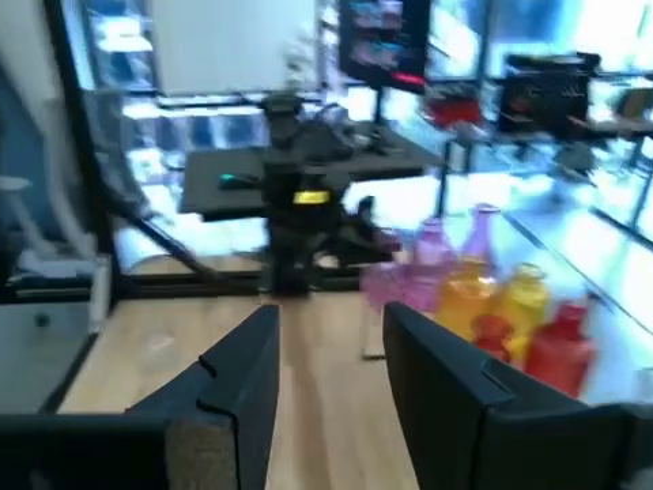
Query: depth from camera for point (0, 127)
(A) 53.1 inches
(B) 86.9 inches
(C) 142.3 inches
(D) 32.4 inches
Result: D
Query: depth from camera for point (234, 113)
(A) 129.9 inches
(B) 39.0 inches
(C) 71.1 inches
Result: A
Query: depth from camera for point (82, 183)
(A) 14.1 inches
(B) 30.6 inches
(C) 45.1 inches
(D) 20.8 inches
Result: B
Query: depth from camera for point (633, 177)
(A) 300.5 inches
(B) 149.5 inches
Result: B
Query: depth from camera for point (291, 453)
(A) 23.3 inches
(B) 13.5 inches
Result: A
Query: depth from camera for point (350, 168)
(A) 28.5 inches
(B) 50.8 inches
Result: B
